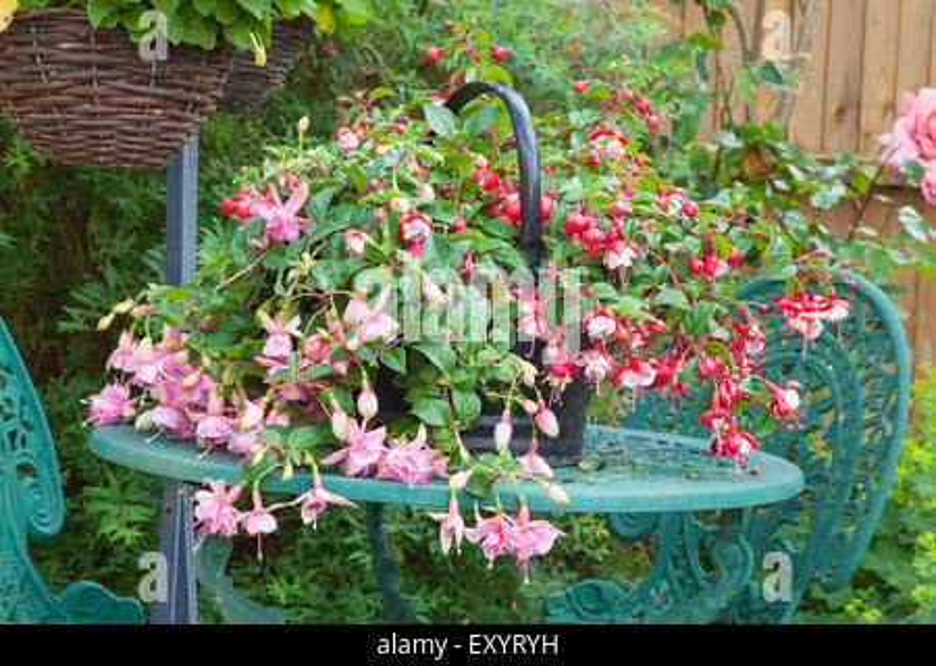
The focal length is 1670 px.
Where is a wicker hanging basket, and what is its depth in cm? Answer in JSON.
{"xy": [273, 71], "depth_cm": 193.5}
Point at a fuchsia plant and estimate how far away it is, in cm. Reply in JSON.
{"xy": [458, 304], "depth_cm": 142.3}
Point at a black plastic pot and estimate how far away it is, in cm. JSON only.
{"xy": [533, 257], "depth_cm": 147.4}
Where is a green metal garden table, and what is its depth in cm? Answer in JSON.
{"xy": [589, 490], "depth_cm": 142.3}
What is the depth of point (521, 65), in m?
2.378
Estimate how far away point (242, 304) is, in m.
1.533
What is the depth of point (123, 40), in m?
1.672
